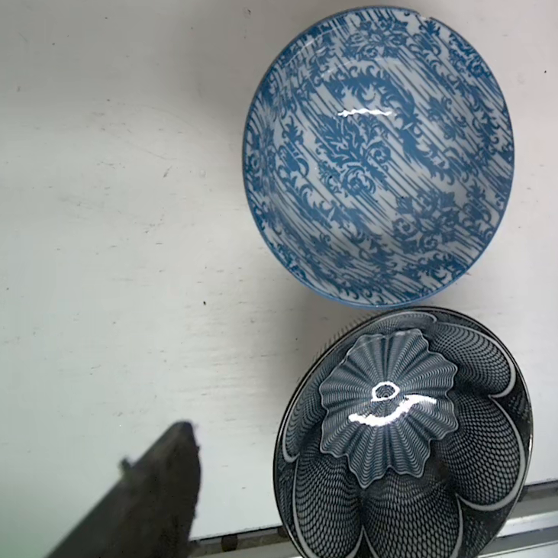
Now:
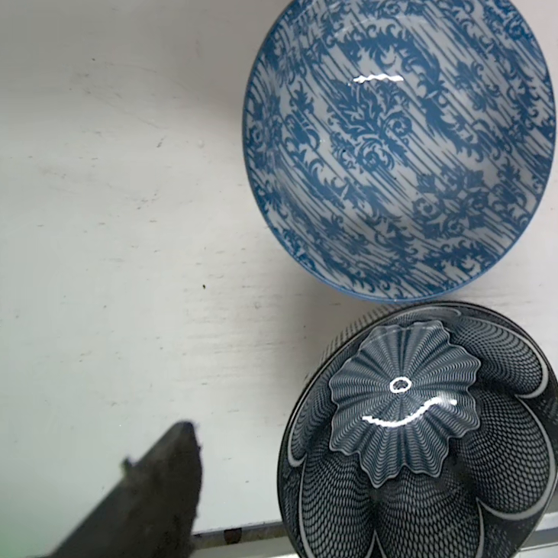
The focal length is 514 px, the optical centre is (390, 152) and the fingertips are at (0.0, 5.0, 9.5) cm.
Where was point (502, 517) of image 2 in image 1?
[479, 509]
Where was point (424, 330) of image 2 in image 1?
[405, 338]
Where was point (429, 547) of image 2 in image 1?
[413, 540]
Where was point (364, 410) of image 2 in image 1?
[351, 413]
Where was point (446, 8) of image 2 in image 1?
[417, 51]
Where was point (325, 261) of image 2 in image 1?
[314, 272]
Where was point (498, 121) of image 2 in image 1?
[465, 148]
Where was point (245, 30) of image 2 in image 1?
[243, 73]
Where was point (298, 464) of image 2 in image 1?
[292, 460]
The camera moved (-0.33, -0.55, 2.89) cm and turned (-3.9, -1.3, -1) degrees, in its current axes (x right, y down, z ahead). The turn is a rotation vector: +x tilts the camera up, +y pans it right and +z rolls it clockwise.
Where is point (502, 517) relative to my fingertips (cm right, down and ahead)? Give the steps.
Same point in image 1: (479, 509)
Lens distortion: small
Corrected for the turn = (479, 509) rotated by (3.9, 1.3, 1) degrees = (481, 462)
Disparity in y = 462 - 517 = -55 px
Pixels from centre = 462 - 152 = 310 px
Depth = (focal length * move down - pixels from centre * move ahead) / disparity = (514 * (-0.55) - 310 * 2.89) / (-55) = (-282.7 - 895.9) / (-55) = -1178.6 / (-55) = 21.4 cm
Right of the camera ~ 4.7 cm
Down from the camera ~ 14.2 cm
From the fingertips = (right, down, depth) - fingertips = (4.7, 14.2, 21.4) - (0.0, 5.0, 9.5) = (4.7, 9.2, 11.9) cm
Is that point where the fingertips would close? no
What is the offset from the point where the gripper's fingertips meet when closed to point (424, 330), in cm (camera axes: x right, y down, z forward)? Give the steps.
Same point in image 1: (405, 338)
Lens distortion: small
Corrected for the turn = (405, 338) rotated by (3.9, 1.3, 1) degrees = (413, 300)
Disparity in y = 300 - 330 = -30 px
Pixels from centre = 300 - 152 = 148 px
Depth = (focal length * move down - pixels from centre * move ahead) / disparity = (514 * (-0.55) - 148 * 2.89) / (-30) = (-282.7 - 427.72) / (-30) = -710.42 / (-30) = 23.7 cm
Right of the camera ~ 1.6 cm
Down from the camera ~ 7.7 cm
From the fingertips = (right, down, depth) - fingertips = (1.6, 7.7, 23.7) - (0.0, 5.0, 9.5) = (1.6, 2.7, 14.2) cm
Is that point where the fingertips would close? no
